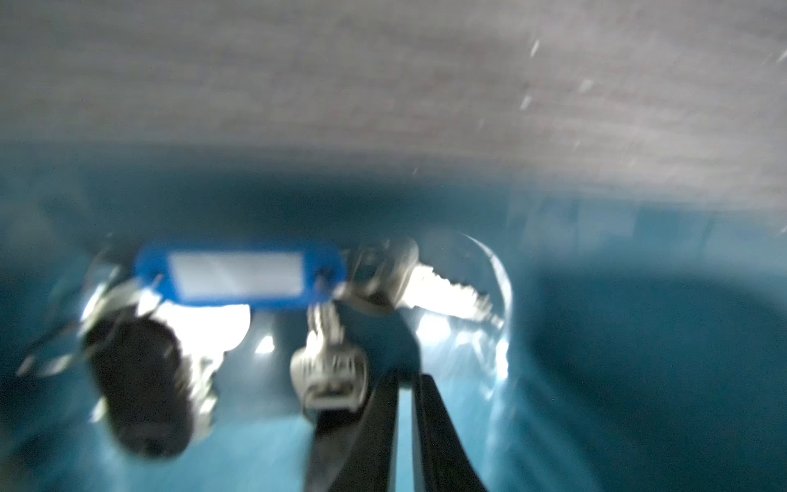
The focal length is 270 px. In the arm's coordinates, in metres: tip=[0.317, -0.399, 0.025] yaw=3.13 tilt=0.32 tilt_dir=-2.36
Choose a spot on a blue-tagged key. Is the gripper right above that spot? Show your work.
Blue-tagged key: at (266, 275)
Where the gripper would land: (397, 387)
Gap right in the image ≈ -0.037 m
Gap up in the image ≈ 0.046 m
Image right, in the arm's axes = (cos(yaw), sin(yaw)) = (cos(3.13), sin(3.13)) = (-1.000, 0.012)
Image up, in the arm's axes = (-sin(yaw), cos(yaw)) = (-0.012, -1.000)
Move = gap right * image right + gap up * image up = -0.037 * (-1.000, 0.012) + 0.046 * (-0.012, -1.000) = (0.036, -0.046) m
New position = tip + move = (0.317, -0.399) + (0.036, -0.046) = (0.353, -0.445) m
Distance to move = sqrt(0.036^2 + (-0.046)^2) = 0.058 m
Lined up (within 0.02 m)? 0.058 >= 0.02, so no
